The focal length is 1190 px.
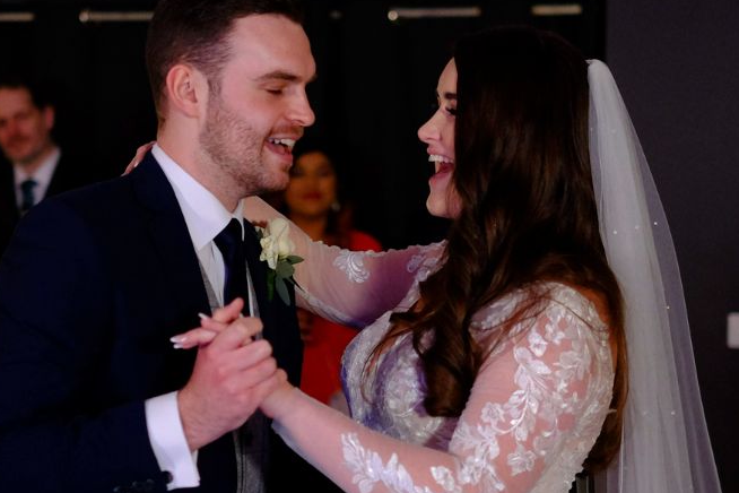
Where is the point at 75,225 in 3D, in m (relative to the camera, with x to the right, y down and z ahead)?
(-0.45, -0.03, 1.80)

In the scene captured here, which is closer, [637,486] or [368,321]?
[637,486]

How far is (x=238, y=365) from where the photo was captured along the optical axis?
1.62m

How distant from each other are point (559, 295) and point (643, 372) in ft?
1.08

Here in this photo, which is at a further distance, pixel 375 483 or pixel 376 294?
pixel 376 294

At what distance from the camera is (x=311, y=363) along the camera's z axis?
4.22 metres

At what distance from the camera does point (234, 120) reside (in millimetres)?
2034

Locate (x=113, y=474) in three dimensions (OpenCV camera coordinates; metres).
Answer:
(-0.36, 0.32, 1.66)

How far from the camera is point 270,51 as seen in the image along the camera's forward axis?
6.76 feet

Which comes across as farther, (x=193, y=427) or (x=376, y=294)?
(x=376, y=294)

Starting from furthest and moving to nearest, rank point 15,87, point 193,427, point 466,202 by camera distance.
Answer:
1. point 15,87
2. point 466,202
3. point 193,427

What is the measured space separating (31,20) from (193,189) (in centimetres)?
309

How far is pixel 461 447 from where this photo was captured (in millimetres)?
1830

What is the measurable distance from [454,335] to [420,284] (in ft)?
0.74

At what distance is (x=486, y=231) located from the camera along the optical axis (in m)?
2.06

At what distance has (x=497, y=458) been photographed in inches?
71.7

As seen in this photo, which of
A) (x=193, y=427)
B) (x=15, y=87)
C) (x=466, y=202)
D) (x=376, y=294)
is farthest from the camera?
(x=15, y=87)

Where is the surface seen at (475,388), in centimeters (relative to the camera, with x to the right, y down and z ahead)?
(17, 22, 190)

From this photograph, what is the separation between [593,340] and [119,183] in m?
0.82

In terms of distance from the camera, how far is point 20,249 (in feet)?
5.88

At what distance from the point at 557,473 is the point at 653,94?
10.0 feet

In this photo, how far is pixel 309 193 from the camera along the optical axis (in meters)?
4.57

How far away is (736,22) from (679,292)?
9.42ft
